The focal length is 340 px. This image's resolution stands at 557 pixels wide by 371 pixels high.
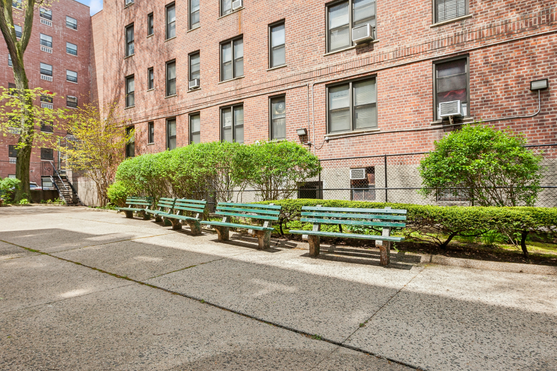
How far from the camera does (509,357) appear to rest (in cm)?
284

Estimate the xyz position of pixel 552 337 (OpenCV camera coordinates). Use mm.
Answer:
(2465, 1387, 3248)

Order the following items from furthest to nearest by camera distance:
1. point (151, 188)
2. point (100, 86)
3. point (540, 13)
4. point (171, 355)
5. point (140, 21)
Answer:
1. point (100, 86)
2. point (140, 21)
3. point (151, 188)
4. point (540, 13)
5. point (171, 355)

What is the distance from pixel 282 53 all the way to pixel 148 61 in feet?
30.7

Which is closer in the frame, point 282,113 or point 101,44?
point 282,113

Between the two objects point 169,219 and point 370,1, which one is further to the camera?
point 370,1

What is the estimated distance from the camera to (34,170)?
31.1 meters

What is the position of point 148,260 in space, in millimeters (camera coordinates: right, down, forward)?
(-2315, 1341, 5743)

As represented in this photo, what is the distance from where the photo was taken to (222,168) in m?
10.4

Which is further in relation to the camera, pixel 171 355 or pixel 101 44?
pixel 101 44

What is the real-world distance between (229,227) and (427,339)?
198 inches

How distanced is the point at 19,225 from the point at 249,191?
24.6ft

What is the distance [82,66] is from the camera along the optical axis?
36.9m

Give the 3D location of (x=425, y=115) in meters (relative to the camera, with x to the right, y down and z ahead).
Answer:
(4.59, -2.20, 11.35)

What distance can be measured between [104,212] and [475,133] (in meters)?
14.8

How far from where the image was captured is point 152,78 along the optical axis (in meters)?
19.7

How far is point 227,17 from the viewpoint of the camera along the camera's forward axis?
16.3 meters

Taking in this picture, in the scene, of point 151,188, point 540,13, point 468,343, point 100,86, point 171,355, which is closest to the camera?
point 171,355

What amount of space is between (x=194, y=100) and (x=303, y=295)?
14936 mm

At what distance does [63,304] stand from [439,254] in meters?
6.37

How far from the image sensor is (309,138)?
43.9 ft

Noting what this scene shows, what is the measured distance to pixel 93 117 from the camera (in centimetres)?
1894

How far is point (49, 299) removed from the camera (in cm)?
368
